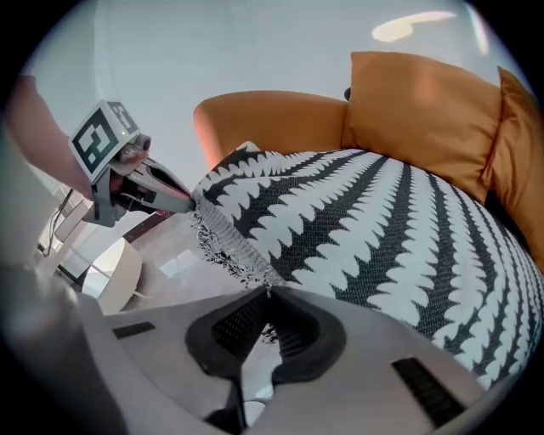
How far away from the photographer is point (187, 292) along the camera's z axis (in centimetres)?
46.7

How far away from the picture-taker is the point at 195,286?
48.7 centimetres

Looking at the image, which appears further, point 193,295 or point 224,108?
point 193,295

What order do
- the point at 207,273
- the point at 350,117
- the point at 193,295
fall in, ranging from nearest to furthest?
the point at 350,117 → the point at 193,295 → the point at 207,273

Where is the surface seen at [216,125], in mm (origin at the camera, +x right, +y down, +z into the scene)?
(-105, -183, 202)

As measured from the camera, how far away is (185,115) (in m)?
0.66

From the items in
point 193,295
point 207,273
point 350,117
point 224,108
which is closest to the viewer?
point 224,108

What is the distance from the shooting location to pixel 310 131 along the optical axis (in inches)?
12.64

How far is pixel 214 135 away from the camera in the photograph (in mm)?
213

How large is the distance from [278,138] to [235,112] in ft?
0.38

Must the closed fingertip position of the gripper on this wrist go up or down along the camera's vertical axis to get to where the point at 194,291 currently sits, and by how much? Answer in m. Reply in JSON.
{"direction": "down", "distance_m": 0.259}

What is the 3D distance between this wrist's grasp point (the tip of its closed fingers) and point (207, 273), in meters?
0.55

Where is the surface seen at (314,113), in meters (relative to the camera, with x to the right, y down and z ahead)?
(0.129, -0.318, 0.304)

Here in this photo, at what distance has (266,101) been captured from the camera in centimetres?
22.6

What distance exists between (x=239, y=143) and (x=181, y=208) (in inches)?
6.71

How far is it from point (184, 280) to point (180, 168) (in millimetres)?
825

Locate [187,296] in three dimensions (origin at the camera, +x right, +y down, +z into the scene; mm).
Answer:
(-365, 333, 452)

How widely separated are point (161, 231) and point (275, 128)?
1.05m

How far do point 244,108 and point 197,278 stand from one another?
2.130 feet

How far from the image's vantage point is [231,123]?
21.1 centimetres

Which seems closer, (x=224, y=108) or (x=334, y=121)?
(x=224, y=108)

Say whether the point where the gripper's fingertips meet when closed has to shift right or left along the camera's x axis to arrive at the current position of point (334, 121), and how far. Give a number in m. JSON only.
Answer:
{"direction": "right", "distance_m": 0.219}

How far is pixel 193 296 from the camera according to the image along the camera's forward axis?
455 millimetres

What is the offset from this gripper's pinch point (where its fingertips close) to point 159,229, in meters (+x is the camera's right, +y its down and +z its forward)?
(-0.881, 0.020, 0.724)

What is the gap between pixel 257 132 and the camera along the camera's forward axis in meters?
0.25

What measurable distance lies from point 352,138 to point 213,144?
0.41 meters

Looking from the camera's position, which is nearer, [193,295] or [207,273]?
[193,295]
